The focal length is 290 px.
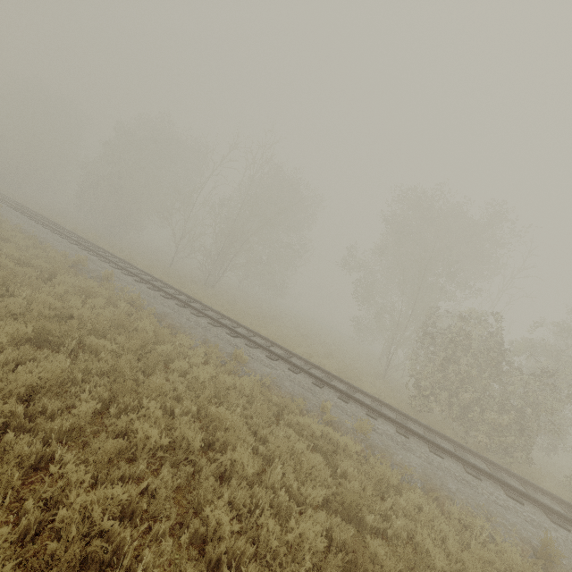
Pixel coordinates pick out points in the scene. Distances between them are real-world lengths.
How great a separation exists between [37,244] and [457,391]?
21.0m

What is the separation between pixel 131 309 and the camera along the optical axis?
416 inches

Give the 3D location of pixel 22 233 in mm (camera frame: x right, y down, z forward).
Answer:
(-13388, -2659, 14547)

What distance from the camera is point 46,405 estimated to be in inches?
169

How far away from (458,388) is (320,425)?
8629 millimetres

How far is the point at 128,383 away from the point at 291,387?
5.18 metres

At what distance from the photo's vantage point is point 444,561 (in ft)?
15.0

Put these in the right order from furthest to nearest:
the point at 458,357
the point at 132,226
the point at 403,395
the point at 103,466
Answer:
1. the point at 132,226
2. the point at 403,395
3. the point at 458,357
4. the point at 103,466

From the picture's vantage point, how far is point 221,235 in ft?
87.8

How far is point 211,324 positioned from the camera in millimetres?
11859

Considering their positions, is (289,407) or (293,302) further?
(293,302)

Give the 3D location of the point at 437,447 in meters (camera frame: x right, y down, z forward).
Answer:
(4.63, 4.93, 8.74)

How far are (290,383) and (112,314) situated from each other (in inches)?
245

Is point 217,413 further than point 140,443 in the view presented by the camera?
Yes

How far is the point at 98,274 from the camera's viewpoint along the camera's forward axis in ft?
42.3

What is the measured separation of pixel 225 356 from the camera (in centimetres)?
969

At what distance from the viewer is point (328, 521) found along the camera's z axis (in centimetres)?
460

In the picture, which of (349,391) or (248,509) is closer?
(248,509)

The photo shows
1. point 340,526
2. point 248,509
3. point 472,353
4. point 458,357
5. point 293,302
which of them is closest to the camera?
point 248,509
